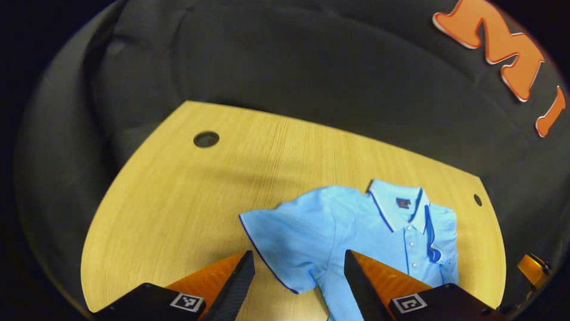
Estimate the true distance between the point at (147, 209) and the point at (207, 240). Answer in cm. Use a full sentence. Measured in 3D, the distance from the point at (147, 209) to the point at (207, 240) is 12.5 cm.
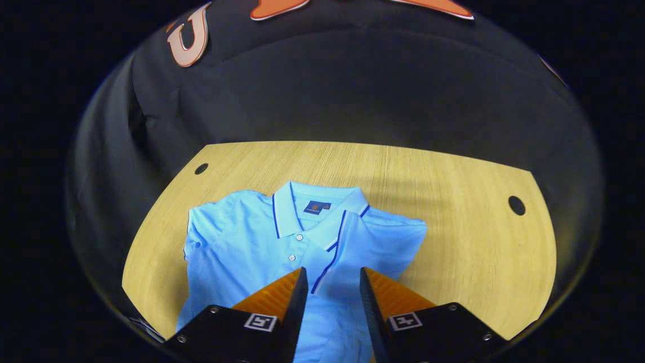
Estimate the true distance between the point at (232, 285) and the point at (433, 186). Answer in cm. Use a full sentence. Measured in 3D, the distance from the point at (232, 285) to the point at (433, 186) is 37.7 cm.
